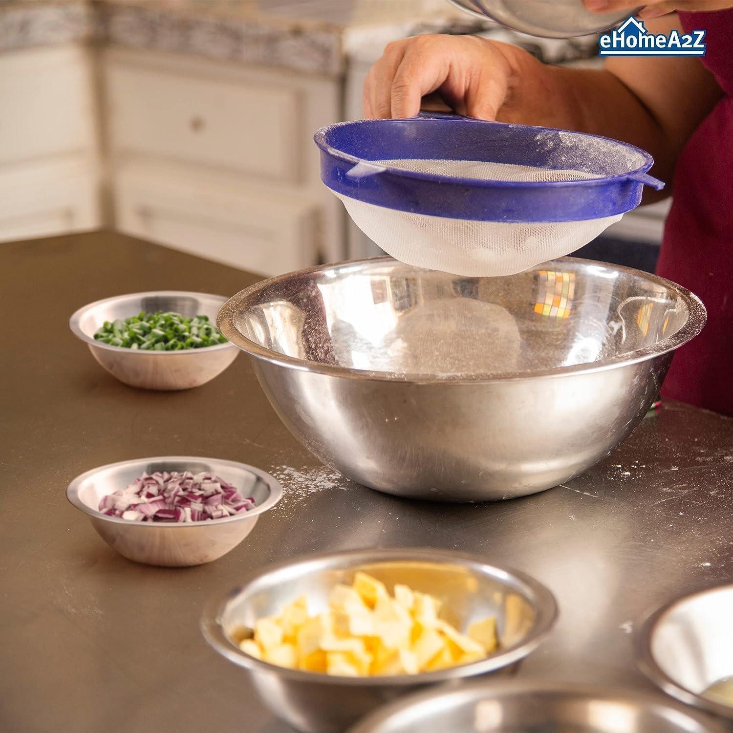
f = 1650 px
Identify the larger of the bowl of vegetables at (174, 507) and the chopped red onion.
The bowl of vegetables
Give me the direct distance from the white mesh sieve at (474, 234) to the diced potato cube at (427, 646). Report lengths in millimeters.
287 mm
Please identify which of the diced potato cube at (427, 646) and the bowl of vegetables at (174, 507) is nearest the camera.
The diced potato cube
